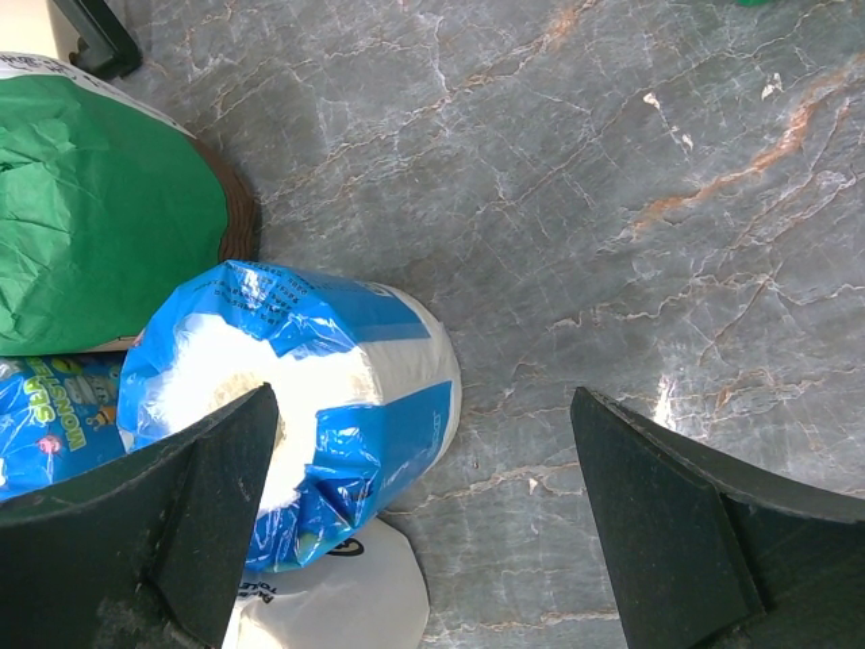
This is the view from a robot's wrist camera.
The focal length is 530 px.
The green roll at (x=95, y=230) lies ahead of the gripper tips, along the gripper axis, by 8.0 cm.
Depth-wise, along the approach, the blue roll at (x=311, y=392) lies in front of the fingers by 1.6 cm.
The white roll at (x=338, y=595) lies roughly 10.8 cm from the fingertips.
